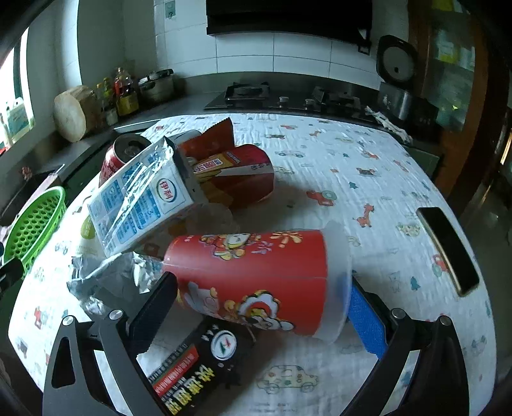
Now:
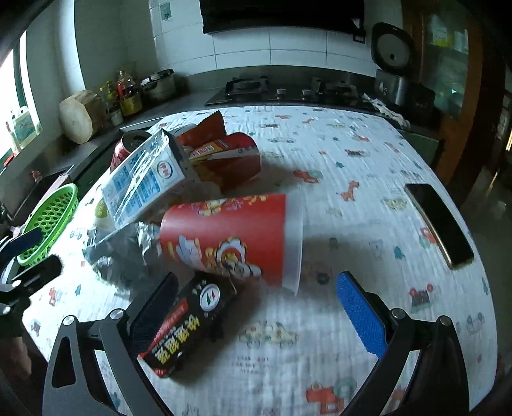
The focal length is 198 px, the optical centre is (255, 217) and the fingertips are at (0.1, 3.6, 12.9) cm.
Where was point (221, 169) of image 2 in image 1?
[231, 187]
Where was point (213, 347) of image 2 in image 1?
[228, 394]
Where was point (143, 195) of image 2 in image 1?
[139, 220]
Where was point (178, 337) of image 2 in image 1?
[189, 388]
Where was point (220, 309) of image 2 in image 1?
[237, 359]
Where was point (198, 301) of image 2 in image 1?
[210, 349]
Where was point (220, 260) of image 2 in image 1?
[242, 314]
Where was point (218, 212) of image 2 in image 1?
[240, 256]
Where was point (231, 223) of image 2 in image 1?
[258, 271]
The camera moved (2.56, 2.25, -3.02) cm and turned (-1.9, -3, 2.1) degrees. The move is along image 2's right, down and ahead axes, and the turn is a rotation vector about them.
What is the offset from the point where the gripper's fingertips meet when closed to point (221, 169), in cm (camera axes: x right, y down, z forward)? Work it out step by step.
In image 1: (231, 187)
Lens distortion: small
With the camera's turn undone = (231, 187) rotated by (1.9, 3, -2.1) degrees = (240, 181)
Parallax in x = 240 - 221 = 19 px
Pixels from centre = 240 - 255 = -15 px
Depth = (focal length * move right - pixels from centre * move ahead) / parallax = (198 * 2.56 - (-15) * (-3.02)) / 19 = (506.88 - 45.3) / 19 = 461.58 / 19 = 24.3 cm
Right of the camera ~ -4.2 cm
Down from the camera ~ -6.1 cm
Offset = (right, down, depth) - fingertips = (-4.2, -6.1, 24.3) - (0.1, 3.6, 12.9) = (-4.3, -9.7, 11.4) cm
Is that point where the fingertips would close? no
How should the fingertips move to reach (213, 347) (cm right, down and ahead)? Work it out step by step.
In image 1: (228, 394)
Lens distortion: too large to triangulate
Estimated depth ~ 14.3 cm
Right of the camera ~ -3.6 cm
Down from the camera ~ 11.3 cm
Offset = (right, down, depth) - fingertips = (-3.6, 11.3, 14.3) - (0.1, 3.6, 12.9) = (-3.7, 7.7, 1.4) cm
Is that point where the fingertips would close? no
